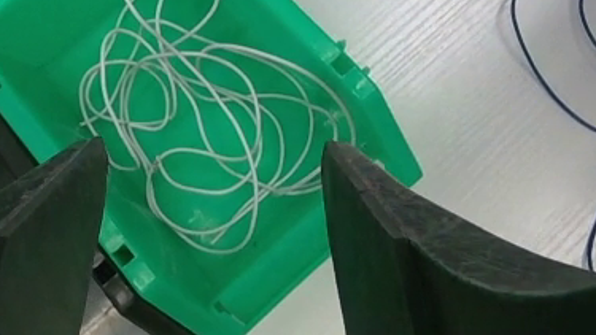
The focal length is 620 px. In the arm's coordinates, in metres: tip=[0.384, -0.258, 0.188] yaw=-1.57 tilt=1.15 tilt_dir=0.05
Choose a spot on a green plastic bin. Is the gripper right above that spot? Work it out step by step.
Green plastic bin: at (29, 38)
Going straight down, the gripper lands at: (264, 198)
Gap right in the image ≈ -0.104 m
Gap up in the image ≈ 0.071 m
Image right, in the arm's axes = (cos(yaw), sin(yaw)) = (cos(-1.57), sin(-1.57)) = (0.001, -1.000)
Image up, in the arm's axes = (-sin(yaw), cos(yaw)) = (1.000, 0.001)
Move = gap right × image right + gap up × image up = -0.104 × (0.001, -1.000) + 0.071 × (1.000, 0.001) = (0.071, 0.104) m
Target = tip + move = (0.384, -0.258) + (0.071, 0.104) = (0.455, -0.154) m
Length of the move = √(0.071² + 0.104²) = 0.126 m
Lined up (within 0.02 m)? 0.126 ≥ 0.02, so no
